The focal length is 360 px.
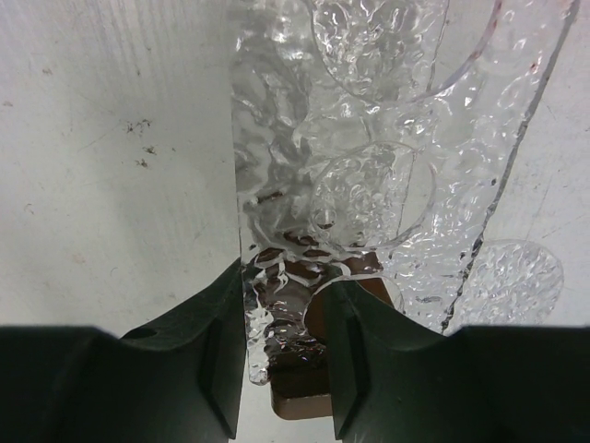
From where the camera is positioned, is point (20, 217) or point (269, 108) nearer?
point (269, 108)

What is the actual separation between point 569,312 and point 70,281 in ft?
1.07

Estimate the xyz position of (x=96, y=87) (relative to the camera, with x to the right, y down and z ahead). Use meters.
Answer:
(-0.074, -0.050, 0.136)

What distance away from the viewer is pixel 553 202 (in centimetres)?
19.6

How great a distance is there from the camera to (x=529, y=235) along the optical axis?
0.686 ft

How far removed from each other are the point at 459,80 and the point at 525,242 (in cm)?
11.6

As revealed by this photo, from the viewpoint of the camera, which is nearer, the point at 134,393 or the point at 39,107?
the point at 134,393

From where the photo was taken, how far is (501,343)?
0.03 metres

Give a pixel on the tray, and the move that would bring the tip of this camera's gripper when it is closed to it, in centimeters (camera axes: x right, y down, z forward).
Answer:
[369, 138], offset (3.1, -4.9, -1.4)

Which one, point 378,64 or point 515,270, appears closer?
point 378,64

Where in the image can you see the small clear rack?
[300, 401]

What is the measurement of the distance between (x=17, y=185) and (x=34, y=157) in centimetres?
1.7

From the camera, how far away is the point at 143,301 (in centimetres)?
20.3

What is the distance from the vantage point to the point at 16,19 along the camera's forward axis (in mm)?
121

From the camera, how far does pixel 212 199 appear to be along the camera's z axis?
171mm

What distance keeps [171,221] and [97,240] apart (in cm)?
3.8

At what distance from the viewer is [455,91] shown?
0.501 feet

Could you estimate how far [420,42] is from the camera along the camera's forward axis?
0.14 metres

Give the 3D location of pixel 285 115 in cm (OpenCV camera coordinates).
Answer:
(-0.3, -3.4, 12.0)
